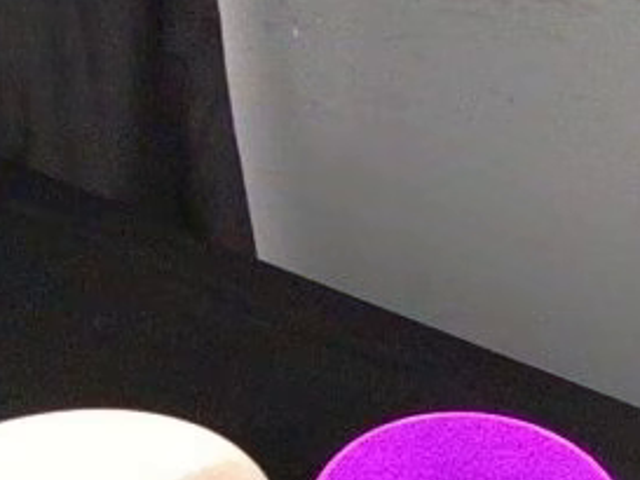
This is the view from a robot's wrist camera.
Operator: Which would the camera see as farther away: the surface at (308, 218) or the surface at (294, 321)?
Robot: The surface at (308, 218).
Operator: From the camera's viewpoint, is the surface at (559, 148) closer in than the surface at (66, 368)? (Y/N)
Robot: N.
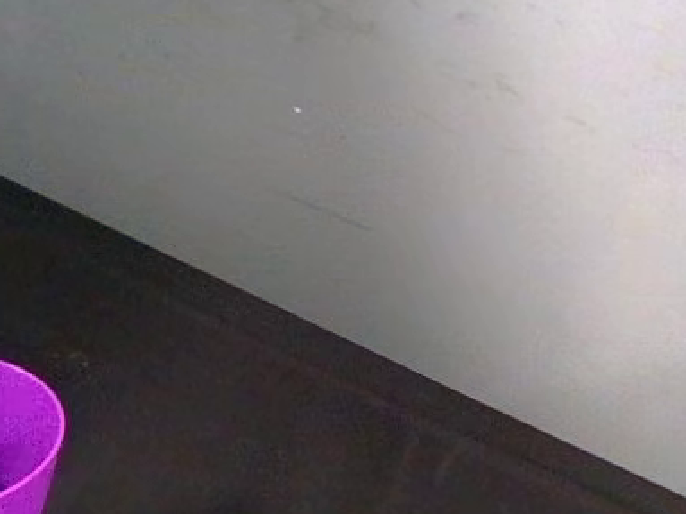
Operator: Which would the camera see as farther away: the surface at (437, 498) or the surface at (649, 122)?
Robot: The surface at (649, 122).
Operator: From the camera's viewpoint, is the surface at (432, 294) closer in than the surface at (65, 183)? (Y/N)
Robot: Y.
